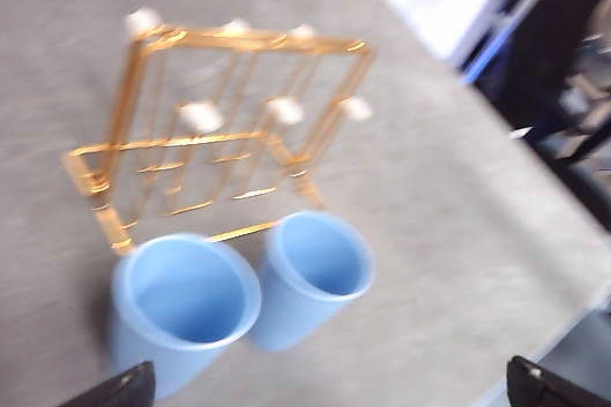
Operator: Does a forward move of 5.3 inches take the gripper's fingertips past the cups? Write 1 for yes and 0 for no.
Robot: 0
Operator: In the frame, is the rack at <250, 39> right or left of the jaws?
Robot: left
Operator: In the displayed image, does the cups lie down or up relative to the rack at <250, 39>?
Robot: down
